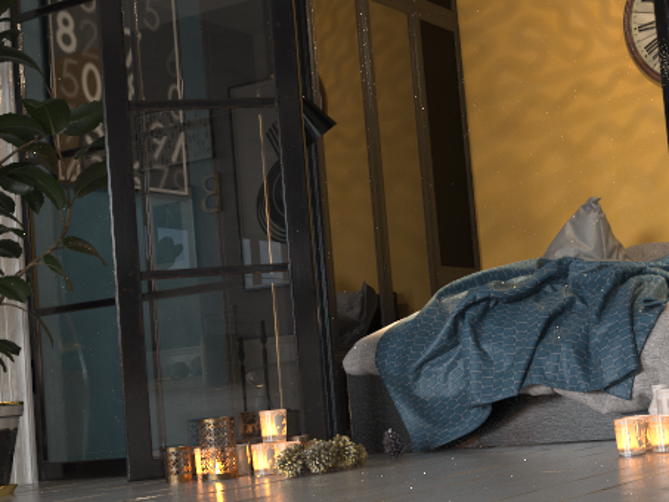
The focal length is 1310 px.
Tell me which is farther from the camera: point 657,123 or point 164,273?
point 657,123

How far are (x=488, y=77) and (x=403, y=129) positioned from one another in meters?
0.79

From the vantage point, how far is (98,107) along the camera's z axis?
453cm

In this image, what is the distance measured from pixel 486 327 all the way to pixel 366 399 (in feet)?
1.93

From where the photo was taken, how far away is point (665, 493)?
2.28m

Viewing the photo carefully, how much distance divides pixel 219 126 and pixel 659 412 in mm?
1743

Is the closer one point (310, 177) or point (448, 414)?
point (448, 414)

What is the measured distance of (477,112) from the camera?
277 inches

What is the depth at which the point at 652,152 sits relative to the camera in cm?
646

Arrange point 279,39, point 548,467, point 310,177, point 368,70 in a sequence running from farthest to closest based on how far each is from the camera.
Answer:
point 368,70
point 310,177
point 279,39
point 548,467

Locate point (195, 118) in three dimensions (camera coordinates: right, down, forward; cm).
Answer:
(-45, -43, 433)

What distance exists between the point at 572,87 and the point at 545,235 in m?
0.78

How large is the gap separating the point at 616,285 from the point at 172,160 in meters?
1.52

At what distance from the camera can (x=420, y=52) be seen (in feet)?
22.0

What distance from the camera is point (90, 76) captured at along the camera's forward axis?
4959 millimetres

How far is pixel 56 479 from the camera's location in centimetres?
495

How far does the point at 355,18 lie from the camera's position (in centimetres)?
623

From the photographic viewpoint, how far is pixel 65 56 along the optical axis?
5.04 meters

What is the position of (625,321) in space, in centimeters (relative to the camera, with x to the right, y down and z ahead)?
(92, 22, 409)

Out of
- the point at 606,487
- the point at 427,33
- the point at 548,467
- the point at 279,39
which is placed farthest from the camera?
the point at 427,33

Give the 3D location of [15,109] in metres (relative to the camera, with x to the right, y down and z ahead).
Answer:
(-1.23, -0.54, 5.16)

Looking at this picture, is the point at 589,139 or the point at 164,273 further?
the point at 589,139

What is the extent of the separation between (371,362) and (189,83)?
3.91 ft
